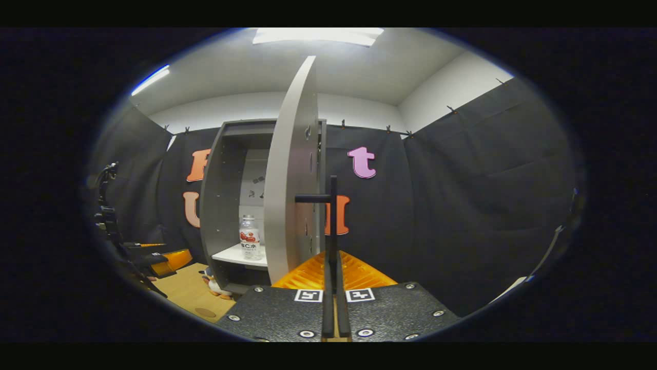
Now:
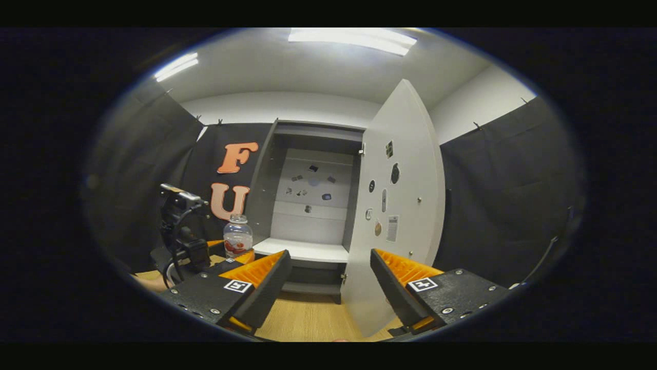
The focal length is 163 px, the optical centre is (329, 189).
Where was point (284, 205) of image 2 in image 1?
[249, 209]
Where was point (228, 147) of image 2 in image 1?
[195, 154]
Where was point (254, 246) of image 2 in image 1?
[218, 254]
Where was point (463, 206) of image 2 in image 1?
[445, 195]
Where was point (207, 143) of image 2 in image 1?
[176, 152]
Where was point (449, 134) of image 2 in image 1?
[424, 121]
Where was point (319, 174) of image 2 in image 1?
hidden
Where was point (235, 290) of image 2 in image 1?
on the gripper
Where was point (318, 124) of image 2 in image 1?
[268, 121]
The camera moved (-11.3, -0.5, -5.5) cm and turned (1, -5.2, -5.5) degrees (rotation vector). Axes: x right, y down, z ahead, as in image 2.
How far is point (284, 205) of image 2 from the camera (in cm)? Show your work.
In image 1: (249, 209)
Lens distortion: too large to triangulate
Estimated depth ≈ 84.9 cm
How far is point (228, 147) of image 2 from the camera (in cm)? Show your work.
In image 1: (195, 154)
Lens distortion: too large to triangulate
Estimated depth ≈ 103.1 cm
